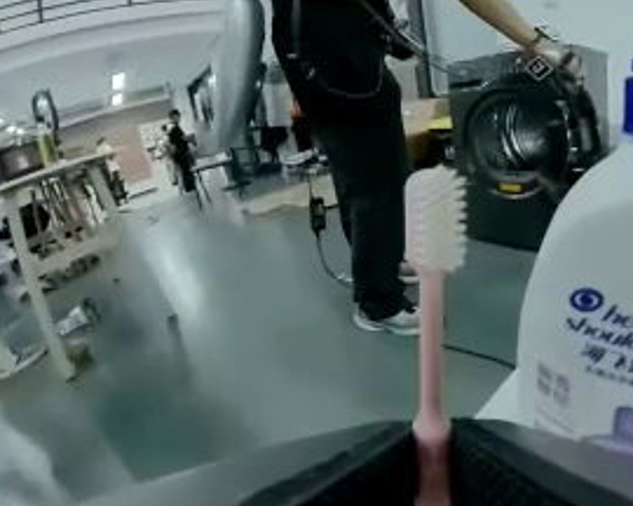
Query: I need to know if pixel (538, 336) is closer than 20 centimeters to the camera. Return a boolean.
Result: true
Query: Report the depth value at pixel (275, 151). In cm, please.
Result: around 484.0 centimeters
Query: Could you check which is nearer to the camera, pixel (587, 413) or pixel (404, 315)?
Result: pixel (587, 413)
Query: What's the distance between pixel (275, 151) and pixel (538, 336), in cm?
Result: around 497.8 centimeters
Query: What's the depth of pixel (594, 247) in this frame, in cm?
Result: around 8.0 centimeters
